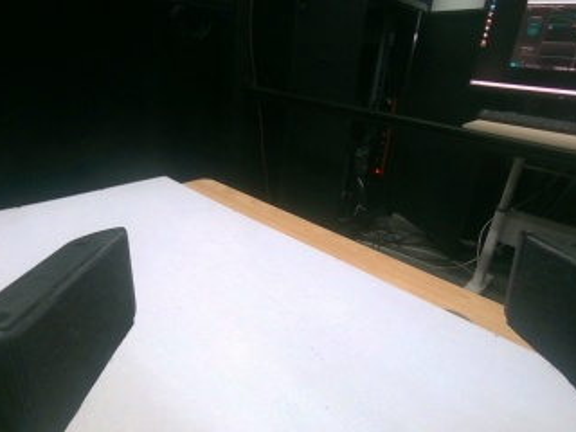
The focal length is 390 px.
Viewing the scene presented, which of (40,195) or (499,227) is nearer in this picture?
(40,195)

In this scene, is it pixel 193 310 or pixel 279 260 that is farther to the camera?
pixel 279 260

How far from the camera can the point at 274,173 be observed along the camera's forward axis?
158.3 centimetres

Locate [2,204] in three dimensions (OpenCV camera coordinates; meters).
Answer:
(-0.750, -0.030, 1.000)

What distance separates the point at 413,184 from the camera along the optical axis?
6.663ft

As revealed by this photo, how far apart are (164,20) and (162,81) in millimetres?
182

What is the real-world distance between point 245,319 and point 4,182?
3.063 feet

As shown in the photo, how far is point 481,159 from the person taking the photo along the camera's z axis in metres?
1.682

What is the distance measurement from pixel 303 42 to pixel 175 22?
454mm

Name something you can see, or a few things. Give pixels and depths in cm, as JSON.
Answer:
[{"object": "monitor", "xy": [573, 42], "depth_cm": 134.0}]

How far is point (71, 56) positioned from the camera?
1017 millimetres

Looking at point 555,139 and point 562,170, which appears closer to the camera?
point 555,139

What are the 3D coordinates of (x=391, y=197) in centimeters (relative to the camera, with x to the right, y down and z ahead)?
(57.3, -10.4, 219.2)

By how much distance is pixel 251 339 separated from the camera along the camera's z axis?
14.28 inches

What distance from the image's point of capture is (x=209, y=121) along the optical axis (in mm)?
1435

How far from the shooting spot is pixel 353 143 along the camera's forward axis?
6.659 feet

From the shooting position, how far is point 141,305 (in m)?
0.390

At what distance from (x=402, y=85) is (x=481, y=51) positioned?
1.915 feet
